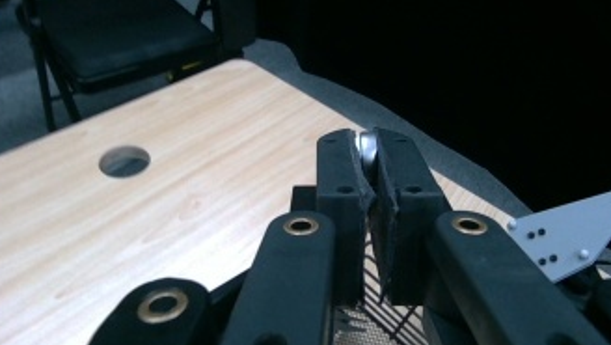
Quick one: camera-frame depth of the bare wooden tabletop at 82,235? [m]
0.373 meters.
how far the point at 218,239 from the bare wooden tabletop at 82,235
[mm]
117 millimeters.
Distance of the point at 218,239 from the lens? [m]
0.385 meters.
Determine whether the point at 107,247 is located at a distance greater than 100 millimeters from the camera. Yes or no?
Yes.
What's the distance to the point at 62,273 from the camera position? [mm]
346 millimeters.
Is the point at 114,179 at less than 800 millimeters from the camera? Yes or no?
Yes.
